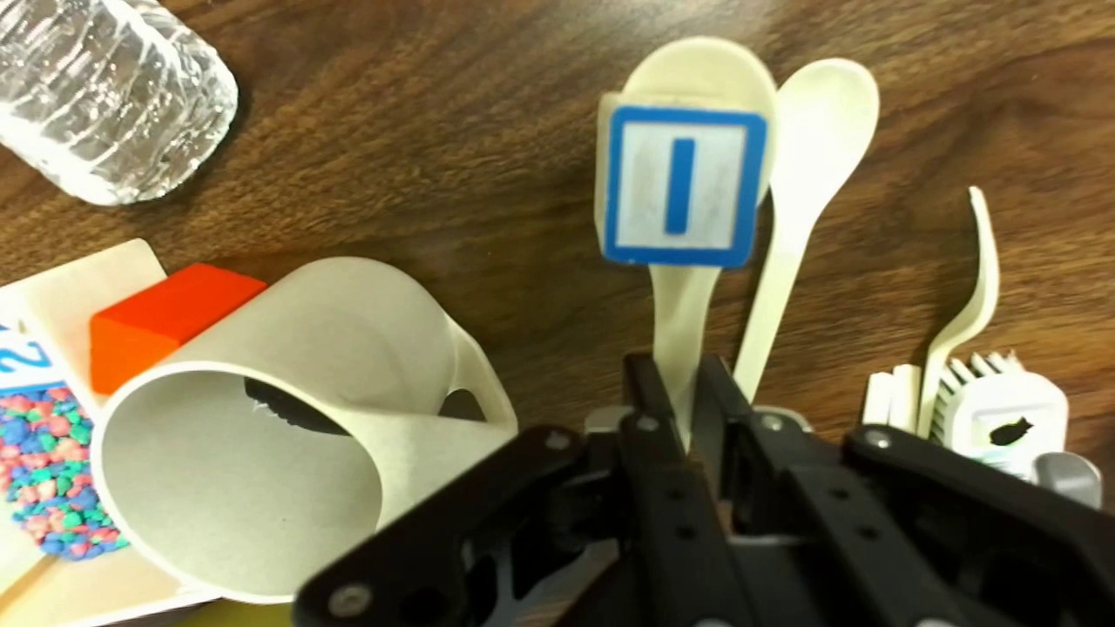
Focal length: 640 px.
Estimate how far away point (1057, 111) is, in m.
0.219
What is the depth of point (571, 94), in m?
0.226
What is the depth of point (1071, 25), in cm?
20.9
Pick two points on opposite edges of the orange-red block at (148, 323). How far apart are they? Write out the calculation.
True span ≈ 6.0 cm
Opposite edges: (91, 362), (226, 271)
Span in pixels = √((226 − 91)² + (362 − 271)²) = 163 px
